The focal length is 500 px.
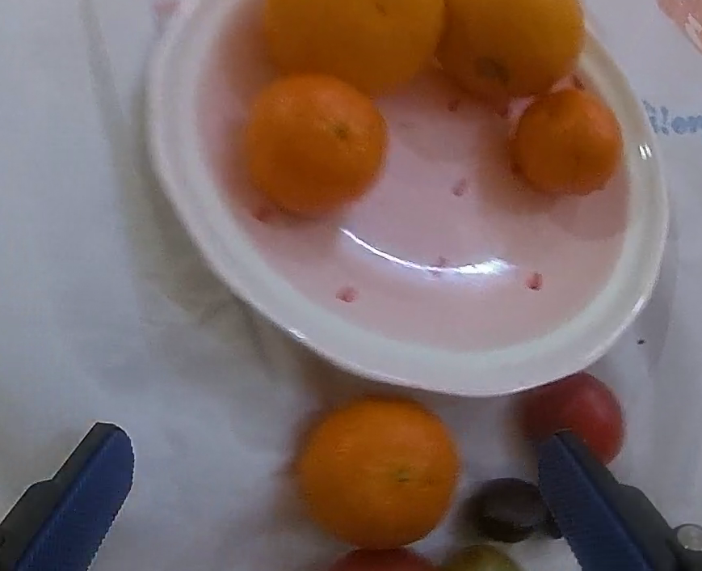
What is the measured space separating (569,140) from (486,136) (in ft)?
0.128

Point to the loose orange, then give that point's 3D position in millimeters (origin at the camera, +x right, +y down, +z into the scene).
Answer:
(378,472), at (7, 48, 121)

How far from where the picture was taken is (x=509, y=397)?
163 mm

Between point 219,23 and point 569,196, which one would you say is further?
point 569,196

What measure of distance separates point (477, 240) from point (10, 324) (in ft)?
0.521

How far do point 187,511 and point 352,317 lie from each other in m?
0.075

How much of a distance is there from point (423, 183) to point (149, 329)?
4.26 inches

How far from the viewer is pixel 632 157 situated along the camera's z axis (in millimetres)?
183

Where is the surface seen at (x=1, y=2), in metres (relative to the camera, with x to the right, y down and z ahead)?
(-0.137, -0.113, 0.137)

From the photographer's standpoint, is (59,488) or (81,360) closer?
(59,488)

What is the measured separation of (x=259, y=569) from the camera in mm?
129

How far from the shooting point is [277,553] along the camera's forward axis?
132 millimetres

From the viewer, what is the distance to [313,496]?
127mm

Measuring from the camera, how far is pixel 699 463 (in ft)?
0.539

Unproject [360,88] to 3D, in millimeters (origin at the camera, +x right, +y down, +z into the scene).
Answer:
(3, -64, 155)

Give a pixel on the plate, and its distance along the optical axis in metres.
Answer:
(647, 258), 0.165 metres

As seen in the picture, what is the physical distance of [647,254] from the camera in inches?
6.51

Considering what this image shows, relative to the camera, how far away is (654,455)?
0.165 meters

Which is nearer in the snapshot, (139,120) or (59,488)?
(59,488)
